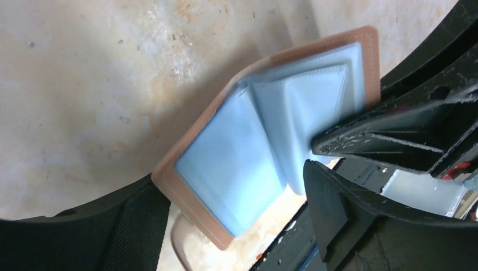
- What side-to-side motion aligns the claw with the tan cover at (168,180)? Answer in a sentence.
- Lining my fingers up with the tan cover at (168,180) takes a sideways move of 0.037 m to the left.
